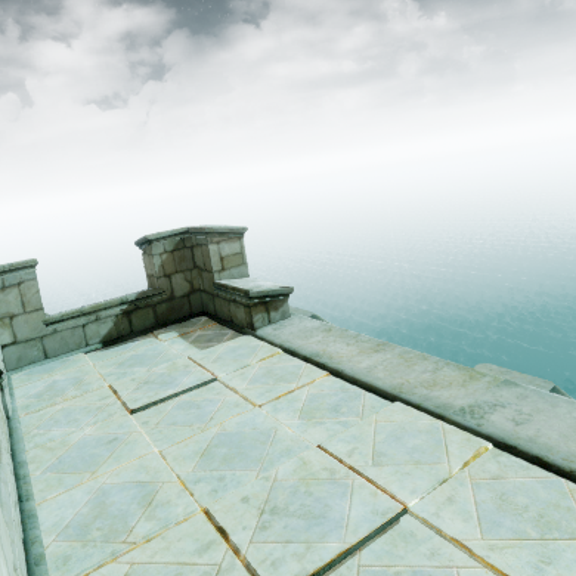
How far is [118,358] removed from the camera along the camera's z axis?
615 cm

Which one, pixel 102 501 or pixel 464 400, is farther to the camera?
pixel 464 400

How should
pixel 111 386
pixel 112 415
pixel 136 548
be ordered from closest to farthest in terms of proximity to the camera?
pixel 136 548
pixel 112 415
pixel 111 386

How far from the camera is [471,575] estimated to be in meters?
2.52

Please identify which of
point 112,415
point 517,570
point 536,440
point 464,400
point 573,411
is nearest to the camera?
point 517,570

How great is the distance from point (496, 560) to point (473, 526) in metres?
0.23

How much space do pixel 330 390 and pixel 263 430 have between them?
0.80m

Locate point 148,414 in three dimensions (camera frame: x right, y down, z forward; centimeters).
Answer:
(-131, 115, 461)

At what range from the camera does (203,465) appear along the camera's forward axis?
367 centimetres

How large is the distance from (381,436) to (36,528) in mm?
2367

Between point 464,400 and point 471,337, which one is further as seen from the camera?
point 471,337

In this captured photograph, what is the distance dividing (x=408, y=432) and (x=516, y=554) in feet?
3.76

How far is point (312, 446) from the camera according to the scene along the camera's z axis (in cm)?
370

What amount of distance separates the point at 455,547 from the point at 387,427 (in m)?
1.11

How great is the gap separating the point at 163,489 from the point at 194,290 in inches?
165

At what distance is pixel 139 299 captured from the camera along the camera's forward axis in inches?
273

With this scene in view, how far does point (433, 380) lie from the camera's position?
4.26m

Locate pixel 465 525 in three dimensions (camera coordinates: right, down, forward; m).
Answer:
(0.96, 1.26, 2.79)

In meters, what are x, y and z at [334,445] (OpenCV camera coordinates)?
(0.33, 1.12, 3.64)

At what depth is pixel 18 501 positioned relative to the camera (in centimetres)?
351

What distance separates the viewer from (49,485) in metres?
3.69

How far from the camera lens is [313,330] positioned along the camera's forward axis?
5.91 m

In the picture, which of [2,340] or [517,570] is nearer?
[517,570]
